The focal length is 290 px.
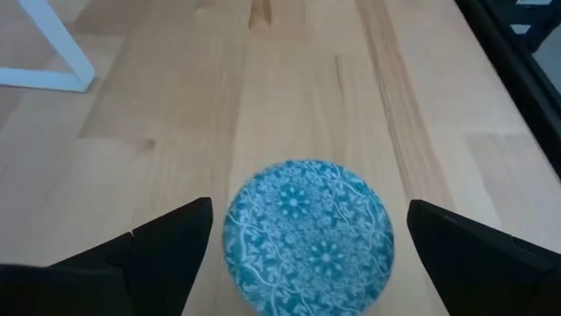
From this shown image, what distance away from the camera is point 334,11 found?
0.827ft

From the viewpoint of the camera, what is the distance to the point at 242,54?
217 mm

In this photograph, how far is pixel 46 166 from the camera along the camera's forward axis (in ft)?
0.53

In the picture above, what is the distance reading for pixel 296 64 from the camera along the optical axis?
212 millimetres

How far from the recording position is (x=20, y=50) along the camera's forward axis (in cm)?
21.4

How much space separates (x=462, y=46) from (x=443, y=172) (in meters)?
0.13

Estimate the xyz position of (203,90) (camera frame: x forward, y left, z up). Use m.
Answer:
(0.195, 0.052, 0.045)

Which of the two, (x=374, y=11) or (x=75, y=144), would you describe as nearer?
(x=75, y=144)

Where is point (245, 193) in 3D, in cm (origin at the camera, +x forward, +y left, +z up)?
(10.8, 1.3, -1.3)

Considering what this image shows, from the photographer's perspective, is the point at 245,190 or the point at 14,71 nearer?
the point at 245,190

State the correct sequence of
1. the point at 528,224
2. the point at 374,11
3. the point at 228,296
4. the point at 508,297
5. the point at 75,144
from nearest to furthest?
the point at 508,297 < the point at 228,296 < the point at 528,224 < the point at 75,144 < the point at 374,11

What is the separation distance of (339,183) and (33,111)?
0.20 meters

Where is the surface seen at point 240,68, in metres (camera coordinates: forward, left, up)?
(0.208, 0.029, 0.064)

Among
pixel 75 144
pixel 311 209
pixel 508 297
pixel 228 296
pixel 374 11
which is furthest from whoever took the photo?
pixel 374 11

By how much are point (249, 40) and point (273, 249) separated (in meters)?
0.18

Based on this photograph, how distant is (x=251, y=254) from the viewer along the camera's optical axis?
9.5 cm

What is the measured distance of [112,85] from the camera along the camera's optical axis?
0.20 meters

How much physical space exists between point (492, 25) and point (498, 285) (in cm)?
26.0

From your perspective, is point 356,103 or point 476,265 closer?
point 476,265

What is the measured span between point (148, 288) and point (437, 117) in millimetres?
188

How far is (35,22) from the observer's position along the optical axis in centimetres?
15.3

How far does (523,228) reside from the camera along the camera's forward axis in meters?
0.15

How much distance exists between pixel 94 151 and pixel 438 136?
0.21 metres
